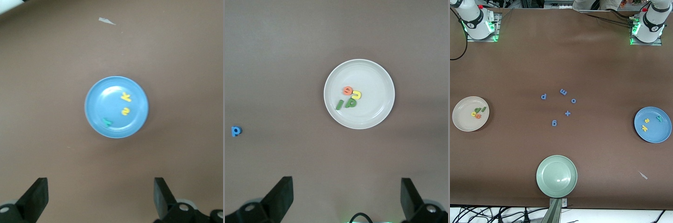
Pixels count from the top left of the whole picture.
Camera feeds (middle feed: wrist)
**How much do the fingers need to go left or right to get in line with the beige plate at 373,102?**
right: 5.2 centimetres

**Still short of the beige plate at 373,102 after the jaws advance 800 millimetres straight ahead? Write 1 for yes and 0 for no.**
0

